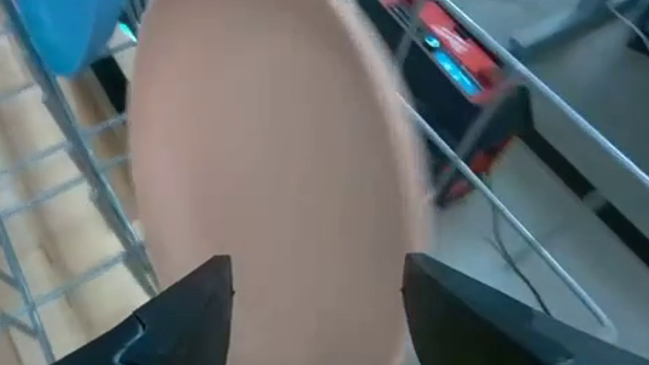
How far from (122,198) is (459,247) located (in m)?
1.102

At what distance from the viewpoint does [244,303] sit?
0.614ft

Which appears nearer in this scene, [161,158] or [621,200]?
[161,158]

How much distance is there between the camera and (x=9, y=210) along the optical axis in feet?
1.040

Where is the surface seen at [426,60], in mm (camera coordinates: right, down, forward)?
(232, -279, 1091)

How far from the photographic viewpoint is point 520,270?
1.275m

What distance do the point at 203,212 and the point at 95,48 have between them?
143mm

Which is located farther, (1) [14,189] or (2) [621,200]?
(2) [621,200]

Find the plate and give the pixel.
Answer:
[264,188]

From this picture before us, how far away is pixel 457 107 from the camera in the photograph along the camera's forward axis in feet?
3.487

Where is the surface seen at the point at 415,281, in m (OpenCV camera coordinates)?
(0.019, 0.021, 0.100)

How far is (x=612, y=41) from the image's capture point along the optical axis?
69.72 inches

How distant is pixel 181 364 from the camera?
66 millimetres

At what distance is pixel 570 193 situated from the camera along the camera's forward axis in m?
1.414

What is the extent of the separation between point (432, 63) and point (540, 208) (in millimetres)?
590

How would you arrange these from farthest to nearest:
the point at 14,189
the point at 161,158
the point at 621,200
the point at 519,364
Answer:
the point at 621,200 → the point at 14,189 → the point at 161,158 → the point at 519,364

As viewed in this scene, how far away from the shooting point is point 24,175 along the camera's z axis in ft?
1.098

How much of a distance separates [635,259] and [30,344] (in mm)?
1481
